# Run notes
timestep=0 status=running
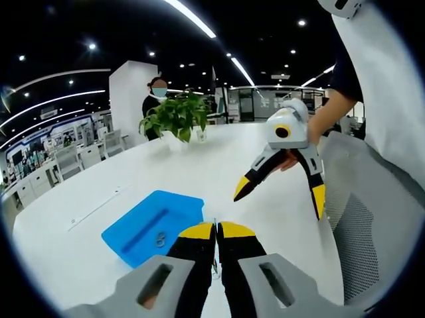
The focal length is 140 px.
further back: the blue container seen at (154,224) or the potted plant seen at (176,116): the potted plant
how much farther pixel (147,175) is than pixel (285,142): 0.273 metres
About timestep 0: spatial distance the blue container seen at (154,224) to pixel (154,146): 0.849 metres
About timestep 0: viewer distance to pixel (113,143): 2.219 metres
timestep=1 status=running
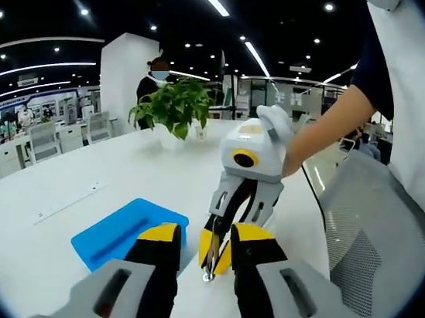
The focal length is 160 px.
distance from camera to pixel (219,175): 0.512 metres
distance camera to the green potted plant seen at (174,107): 0.638 metres
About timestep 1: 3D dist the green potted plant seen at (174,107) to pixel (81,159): 0.521 metres
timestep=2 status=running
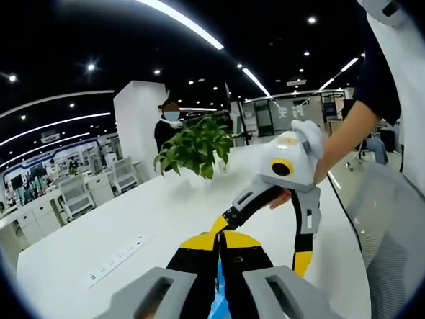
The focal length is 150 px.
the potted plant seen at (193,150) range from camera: 0.676 metres
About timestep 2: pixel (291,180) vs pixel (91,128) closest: pixel (291,180)
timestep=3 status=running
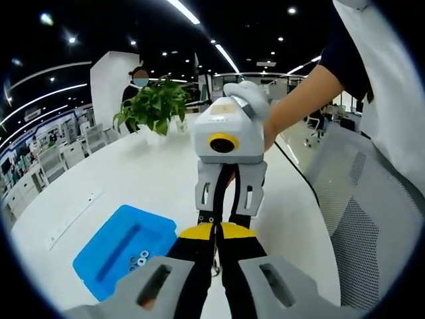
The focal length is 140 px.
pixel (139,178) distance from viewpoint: 0.388 metres
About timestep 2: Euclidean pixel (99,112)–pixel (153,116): 2.482 metres
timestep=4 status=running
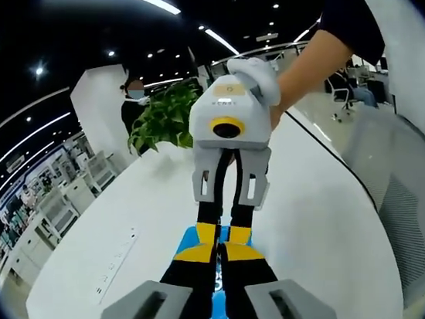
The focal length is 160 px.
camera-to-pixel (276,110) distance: 0.203 metres
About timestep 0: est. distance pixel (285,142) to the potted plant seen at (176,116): 0.558 metres
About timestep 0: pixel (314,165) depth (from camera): 0.181 metres
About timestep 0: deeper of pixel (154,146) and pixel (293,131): pixel (154,146)
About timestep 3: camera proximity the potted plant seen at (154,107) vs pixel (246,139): pixel (246,139)
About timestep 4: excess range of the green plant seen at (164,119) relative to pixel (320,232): 0.405 metres
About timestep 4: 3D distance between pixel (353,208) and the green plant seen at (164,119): 0.667 metres
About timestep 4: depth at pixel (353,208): 0.214 metres
